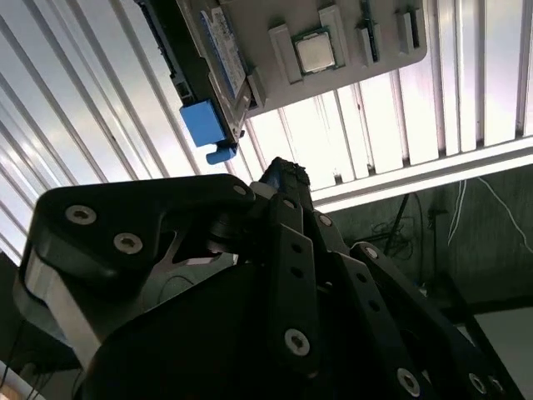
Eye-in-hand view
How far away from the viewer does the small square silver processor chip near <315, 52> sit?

Around 31.0 cm.

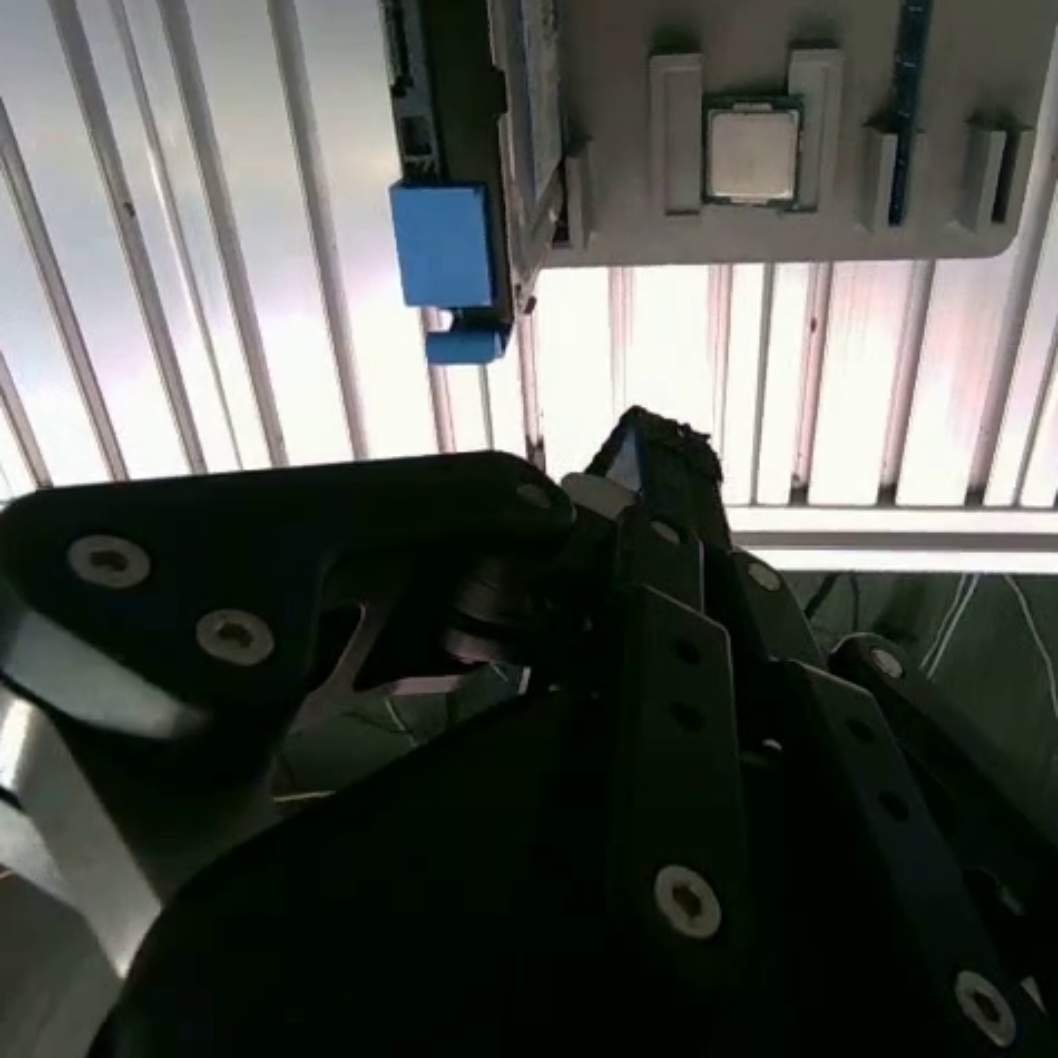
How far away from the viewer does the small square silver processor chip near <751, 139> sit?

Around 31.1 cm.

